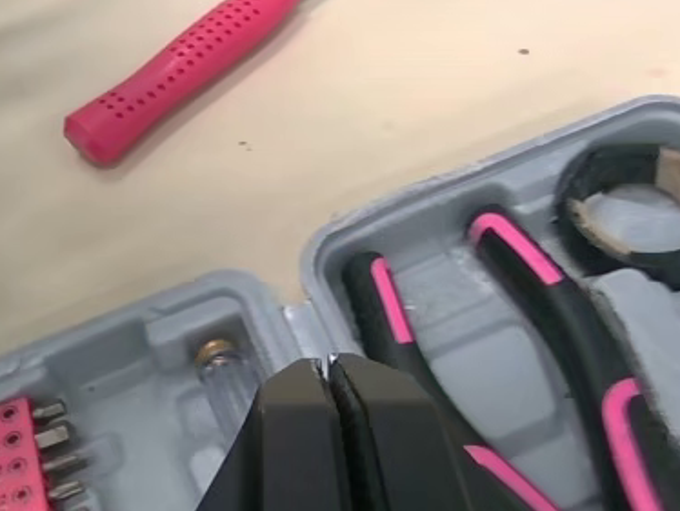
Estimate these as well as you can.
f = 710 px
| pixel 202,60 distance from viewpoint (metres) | 0.262 |
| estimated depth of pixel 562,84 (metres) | 0.256 |
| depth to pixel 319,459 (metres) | 0.069 |
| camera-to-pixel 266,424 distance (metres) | 0.074 |
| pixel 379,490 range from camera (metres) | 0.066 |
